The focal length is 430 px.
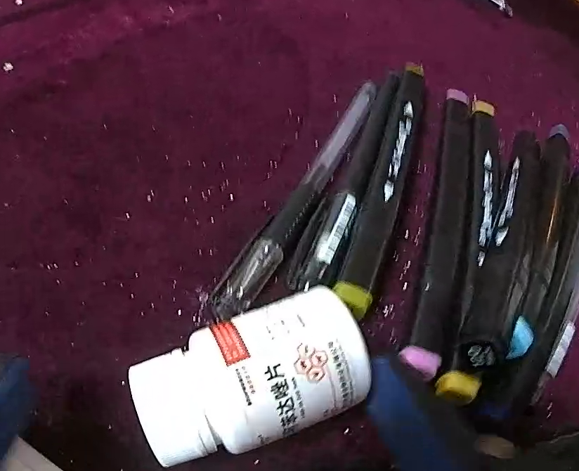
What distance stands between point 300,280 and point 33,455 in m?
0.094

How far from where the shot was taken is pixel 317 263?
0.140 meters

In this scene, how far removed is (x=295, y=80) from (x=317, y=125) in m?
0.038

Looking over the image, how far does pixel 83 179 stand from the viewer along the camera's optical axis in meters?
0.167

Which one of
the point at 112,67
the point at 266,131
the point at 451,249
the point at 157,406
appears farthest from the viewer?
the point at 112,67

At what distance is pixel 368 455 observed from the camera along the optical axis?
11.6cm

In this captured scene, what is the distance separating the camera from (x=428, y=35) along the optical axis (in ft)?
0.873

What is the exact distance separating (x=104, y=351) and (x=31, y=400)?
36 millimetres

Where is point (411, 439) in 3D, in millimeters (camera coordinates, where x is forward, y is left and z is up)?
(83, -28, -43)

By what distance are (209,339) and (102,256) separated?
0.069m

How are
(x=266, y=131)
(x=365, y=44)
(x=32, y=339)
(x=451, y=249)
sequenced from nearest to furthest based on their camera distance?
1. (x=32, y=339)
2. (x=451, y=249)
3. (x=266, y=131)
4. (x=365, y=44)

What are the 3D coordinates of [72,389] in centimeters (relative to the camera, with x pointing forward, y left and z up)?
(11.6, 6.6, -4.9)

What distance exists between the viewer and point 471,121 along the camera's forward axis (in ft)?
0.633

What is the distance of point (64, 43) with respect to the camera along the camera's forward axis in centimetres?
23.4

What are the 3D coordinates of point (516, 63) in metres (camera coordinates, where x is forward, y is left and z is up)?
(0.262, -0.168, 0.118)

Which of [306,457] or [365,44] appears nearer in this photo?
[306,457]

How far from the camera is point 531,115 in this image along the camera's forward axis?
0.227m

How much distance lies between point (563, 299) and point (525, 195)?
0.041 metres

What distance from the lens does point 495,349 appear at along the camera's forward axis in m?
0.103

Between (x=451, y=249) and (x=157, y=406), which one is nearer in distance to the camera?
(x=157, y=406)

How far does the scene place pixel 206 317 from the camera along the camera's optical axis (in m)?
0.137

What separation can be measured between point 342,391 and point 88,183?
0.430 feet

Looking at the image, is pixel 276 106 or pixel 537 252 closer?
pixel 537 252
